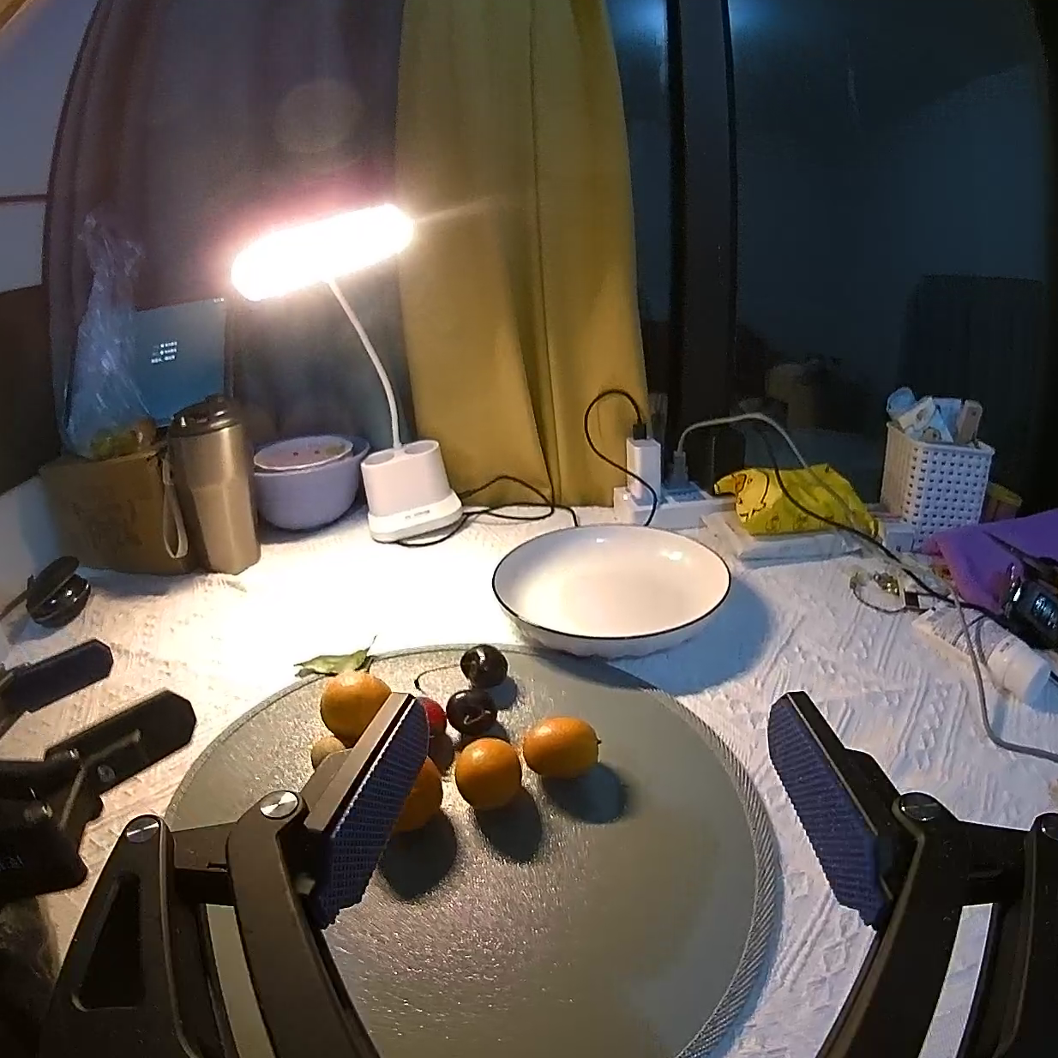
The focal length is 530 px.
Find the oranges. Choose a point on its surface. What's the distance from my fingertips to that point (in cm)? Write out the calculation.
Where the fingertips would meet: pixel (601, 700), depth ≈ 12.9 cm
Oranges: pixel (561, 746), depth ≈ 23.8 cm
Forward = object depth - fingertip depth = 23.8 - 12.9 = 10.9 cm
Right of the fingertips ≈ -1.8 cm
Down from the fingertips ≈ 5.4 cm
Distance = √(forward² + right² + down²) = √(10.9² + (-1.8)² + 5.4²) = 12.3 cm
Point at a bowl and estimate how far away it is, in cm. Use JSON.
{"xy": [611, 586], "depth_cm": 42.4}
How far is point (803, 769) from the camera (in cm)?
9.4
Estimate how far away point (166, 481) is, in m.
0.376
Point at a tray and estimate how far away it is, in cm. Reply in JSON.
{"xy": [586, 938], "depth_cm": 17.1}
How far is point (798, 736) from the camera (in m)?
0.099
